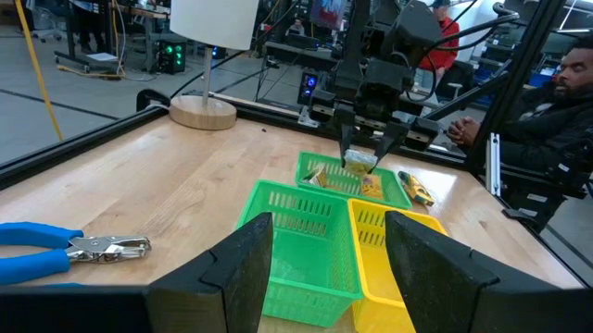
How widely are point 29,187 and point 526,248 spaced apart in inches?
26.75

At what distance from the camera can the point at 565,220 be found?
8.139ft

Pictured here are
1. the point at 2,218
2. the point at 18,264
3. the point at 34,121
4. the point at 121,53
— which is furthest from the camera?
the point at 121,53

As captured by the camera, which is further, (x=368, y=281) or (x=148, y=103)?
(x=148, y=103)

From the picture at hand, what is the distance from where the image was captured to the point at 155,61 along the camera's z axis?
395.4 centimetres

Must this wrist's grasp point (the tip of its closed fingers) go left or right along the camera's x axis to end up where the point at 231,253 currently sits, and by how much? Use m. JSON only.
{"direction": "left", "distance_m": 0.027}

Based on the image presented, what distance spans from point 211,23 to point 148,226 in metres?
0.390

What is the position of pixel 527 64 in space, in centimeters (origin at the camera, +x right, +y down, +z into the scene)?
(48.8, -22.7, 63.3)

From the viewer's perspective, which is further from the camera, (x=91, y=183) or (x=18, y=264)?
(x=91, y=183)

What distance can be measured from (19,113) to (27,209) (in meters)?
3.127

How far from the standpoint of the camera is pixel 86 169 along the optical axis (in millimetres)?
403

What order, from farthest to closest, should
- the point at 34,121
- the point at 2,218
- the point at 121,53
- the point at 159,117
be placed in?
the point at 121,53 → the point at 34,121 → the point at 159,117 → the point at 2,218

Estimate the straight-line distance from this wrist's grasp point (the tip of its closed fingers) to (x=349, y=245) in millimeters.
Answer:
194

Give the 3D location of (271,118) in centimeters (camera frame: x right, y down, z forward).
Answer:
(-6.8, -12.9, 75.1)

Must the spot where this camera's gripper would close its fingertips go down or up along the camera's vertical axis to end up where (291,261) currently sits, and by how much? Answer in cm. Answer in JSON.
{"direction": "down", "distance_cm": 8.2}

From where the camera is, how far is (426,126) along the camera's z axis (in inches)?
15.54

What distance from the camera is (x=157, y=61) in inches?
154.65

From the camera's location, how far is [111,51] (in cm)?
381.5

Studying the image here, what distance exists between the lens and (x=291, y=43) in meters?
1.378

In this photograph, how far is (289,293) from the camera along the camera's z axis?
0.776 ft

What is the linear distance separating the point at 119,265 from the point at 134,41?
476.9 cm

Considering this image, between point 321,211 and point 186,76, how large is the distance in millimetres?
4342

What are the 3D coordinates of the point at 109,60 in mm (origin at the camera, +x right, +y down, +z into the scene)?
(-2340, -1362, 3673)

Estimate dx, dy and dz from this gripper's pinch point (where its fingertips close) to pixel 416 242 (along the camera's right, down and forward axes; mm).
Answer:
(22, 1, -28)

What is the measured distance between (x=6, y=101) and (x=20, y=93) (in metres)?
0.160

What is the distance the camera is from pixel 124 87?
348.8 centimetres
